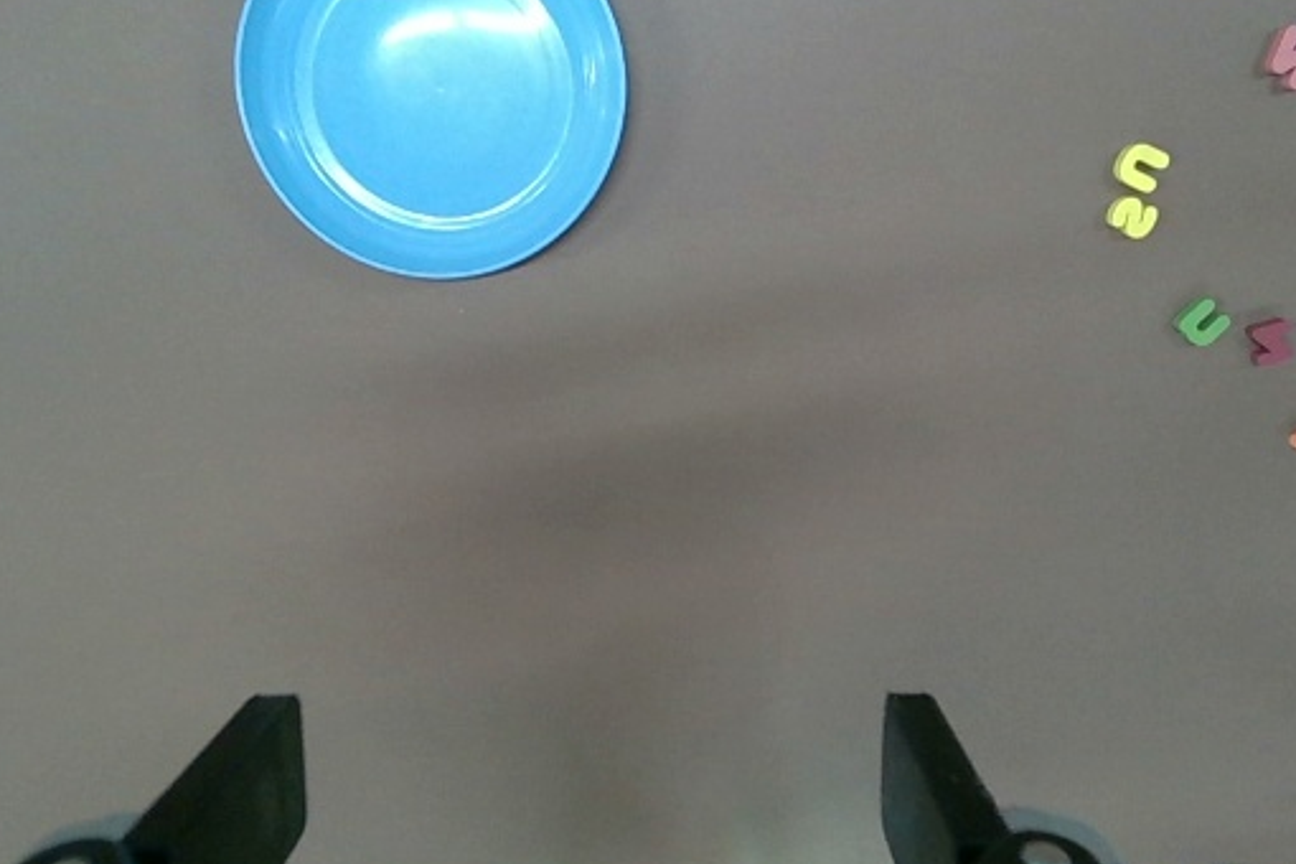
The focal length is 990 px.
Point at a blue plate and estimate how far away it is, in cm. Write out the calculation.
Location: (433, 72)
Edges: (237, 78), (623, 78)
Apparent span = 623 − 237 = 386 px
Physical span ≈ 19.6 cm
Depth = focal length × physical span / apparent span = 990 × 19.6 / 386 = 50.3 cm
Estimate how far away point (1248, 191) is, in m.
0.548
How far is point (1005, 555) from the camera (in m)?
0.596
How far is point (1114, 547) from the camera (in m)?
0.598
